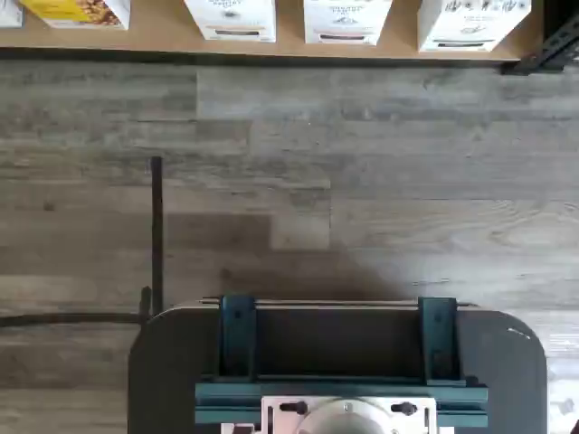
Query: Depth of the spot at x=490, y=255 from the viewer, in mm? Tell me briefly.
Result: The distance between the lens and the spot at x=490, y=255 is 989 millimeters.
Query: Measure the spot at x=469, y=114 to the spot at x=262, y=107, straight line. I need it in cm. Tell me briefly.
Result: Measured point to point, the spot at x=469, y=114 and the spot at x=262, y=107 are 37.5 centimeters apart.
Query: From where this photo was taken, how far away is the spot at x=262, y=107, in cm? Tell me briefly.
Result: Measured from the camera, the spot at x=262, y=107 is 99.7 centimeters away.
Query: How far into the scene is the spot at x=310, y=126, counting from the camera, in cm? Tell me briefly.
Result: The estimated depth of the spot at x=310, y=126 from the camera is 99.4 centimeters.
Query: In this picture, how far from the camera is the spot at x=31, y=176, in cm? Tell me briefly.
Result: The spot at x=31, y=176 sits 101.0 centimeters from the camera.
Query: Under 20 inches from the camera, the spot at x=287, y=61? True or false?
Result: false
